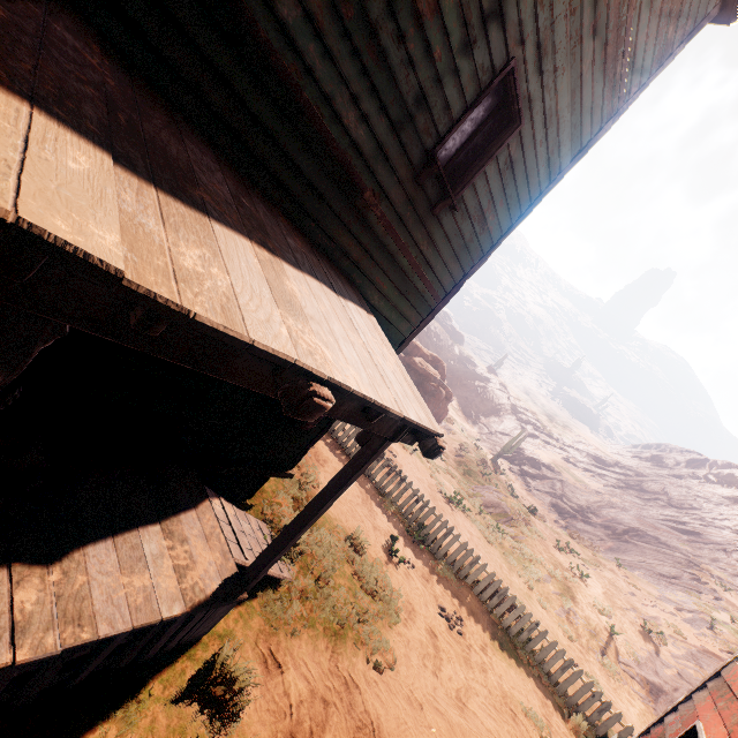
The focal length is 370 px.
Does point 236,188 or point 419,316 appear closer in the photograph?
point 236,188

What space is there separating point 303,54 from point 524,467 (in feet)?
152

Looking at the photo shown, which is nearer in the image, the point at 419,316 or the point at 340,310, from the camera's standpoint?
the point at 340,310

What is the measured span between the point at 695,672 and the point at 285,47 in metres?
22.6

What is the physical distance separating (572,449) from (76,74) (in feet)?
201

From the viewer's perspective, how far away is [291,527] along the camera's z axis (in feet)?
13.3

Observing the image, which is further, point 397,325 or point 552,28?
point 397,325

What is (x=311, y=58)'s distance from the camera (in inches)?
116

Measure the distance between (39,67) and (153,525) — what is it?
3820 mm

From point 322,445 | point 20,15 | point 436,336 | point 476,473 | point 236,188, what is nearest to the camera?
point 20,15

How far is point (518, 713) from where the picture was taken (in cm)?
724

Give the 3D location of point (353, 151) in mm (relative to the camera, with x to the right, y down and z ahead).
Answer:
(-154, -2148, 3646)

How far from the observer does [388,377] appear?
3.01 m

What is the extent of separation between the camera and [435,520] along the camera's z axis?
11.1 meters

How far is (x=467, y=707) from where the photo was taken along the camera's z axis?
21.5ft

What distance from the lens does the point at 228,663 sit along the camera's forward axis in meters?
4.21

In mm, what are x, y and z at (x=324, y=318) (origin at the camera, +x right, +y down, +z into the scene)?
(-298, -336, 2475)

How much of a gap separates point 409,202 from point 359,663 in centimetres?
666

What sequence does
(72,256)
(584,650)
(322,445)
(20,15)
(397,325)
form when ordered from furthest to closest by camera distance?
(584,650) → (322,445) → (397,325) → (20,15) → (72,256)

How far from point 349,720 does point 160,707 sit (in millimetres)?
2565

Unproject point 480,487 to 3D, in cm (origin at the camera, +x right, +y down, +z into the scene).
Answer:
(696, 740, 2309)

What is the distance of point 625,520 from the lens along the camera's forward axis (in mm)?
35531

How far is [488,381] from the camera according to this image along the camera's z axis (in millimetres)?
60906
